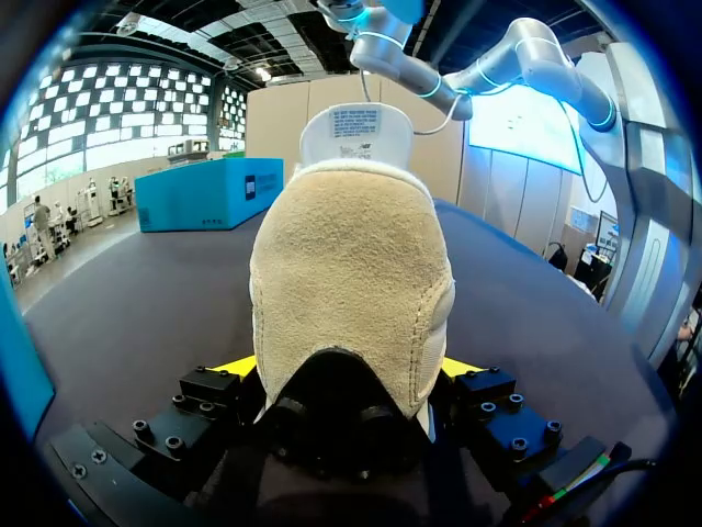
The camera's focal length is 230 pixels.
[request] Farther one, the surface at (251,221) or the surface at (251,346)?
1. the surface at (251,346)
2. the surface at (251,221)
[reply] 2.
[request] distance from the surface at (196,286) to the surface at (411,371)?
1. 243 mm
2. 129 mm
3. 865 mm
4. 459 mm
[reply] 1.
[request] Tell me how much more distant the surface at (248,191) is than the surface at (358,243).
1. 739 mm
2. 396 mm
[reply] 2.
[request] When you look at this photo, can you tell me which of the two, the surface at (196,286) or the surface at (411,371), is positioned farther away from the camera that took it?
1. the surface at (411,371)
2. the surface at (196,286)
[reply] 2.
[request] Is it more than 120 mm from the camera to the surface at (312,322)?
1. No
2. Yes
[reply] 1.
